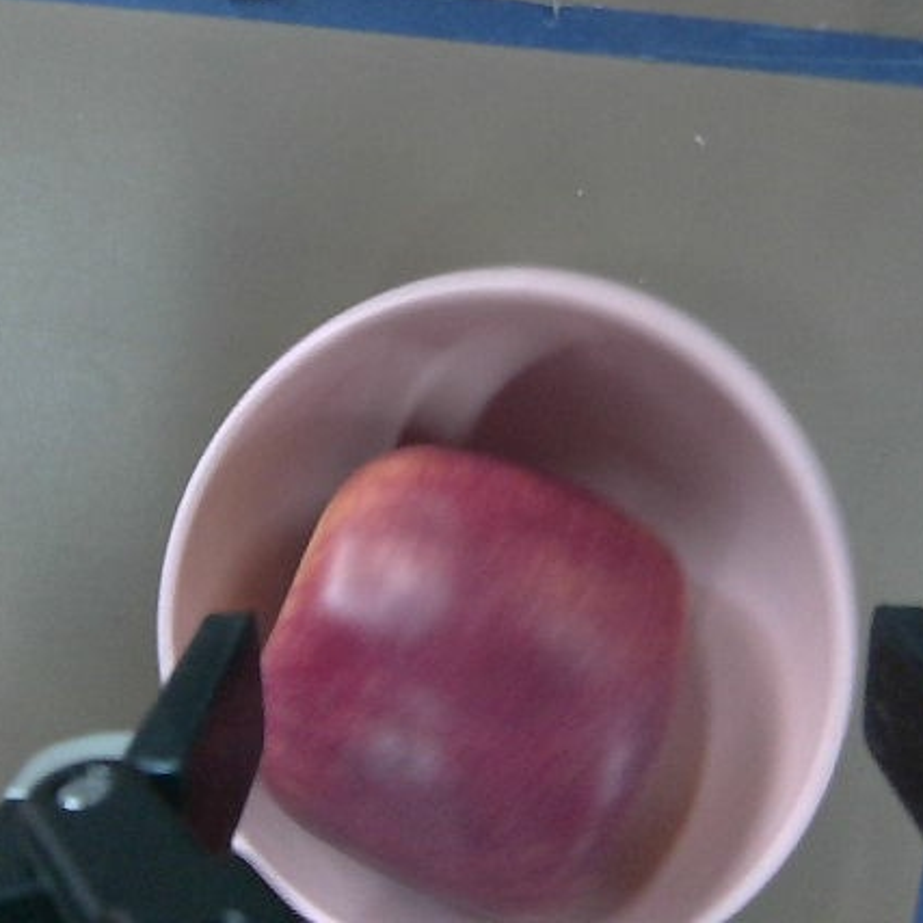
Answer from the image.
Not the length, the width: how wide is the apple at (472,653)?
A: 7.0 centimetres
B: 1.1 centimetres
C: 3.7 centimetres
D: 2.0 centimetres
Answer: A
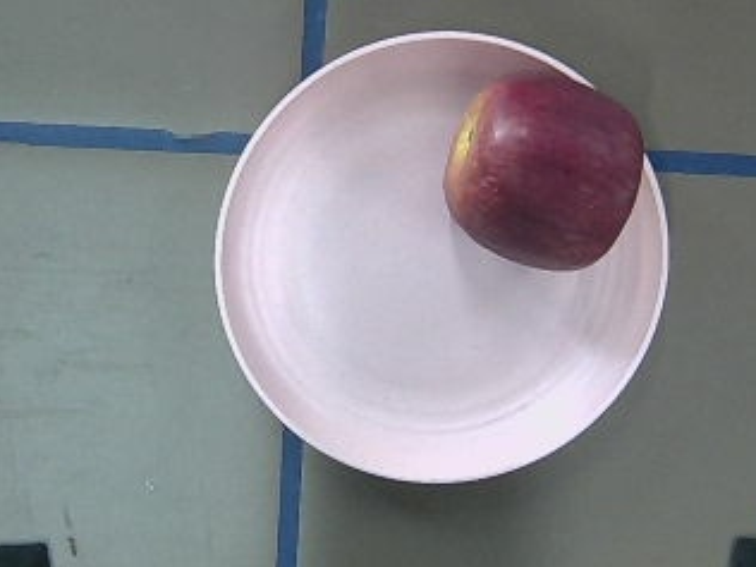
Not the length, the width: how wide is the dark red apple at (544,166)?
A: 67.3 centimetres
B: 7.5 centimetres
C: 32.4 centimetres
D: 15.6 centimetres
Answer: B
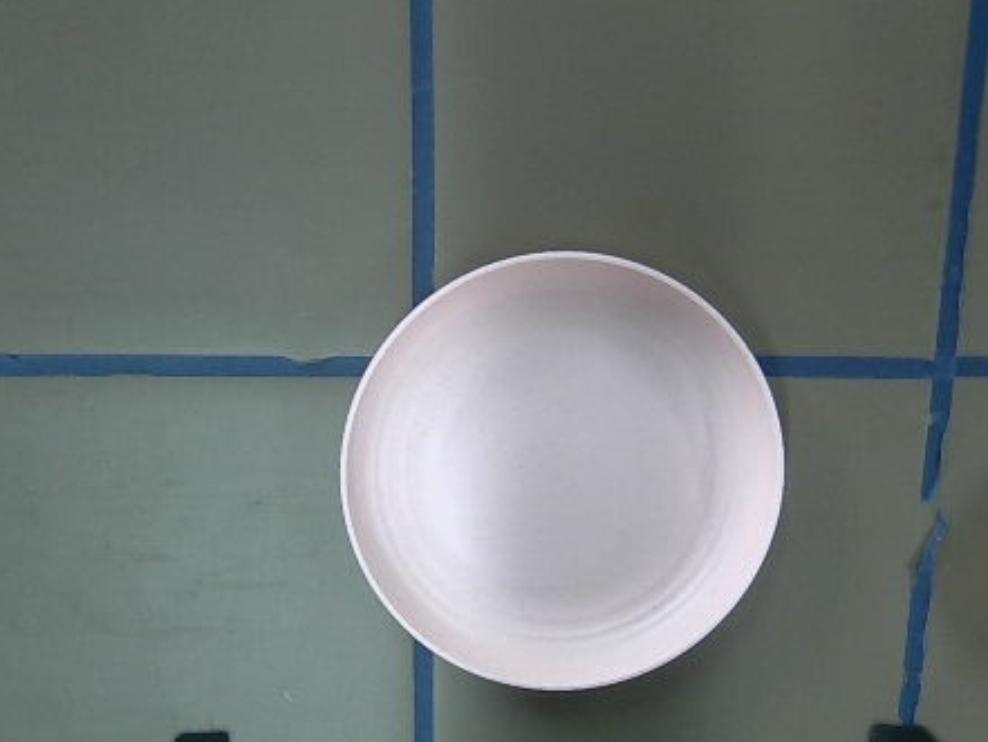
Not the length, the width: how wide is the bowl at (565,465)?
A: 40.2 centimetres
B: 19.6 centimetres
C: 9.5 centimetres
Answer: B
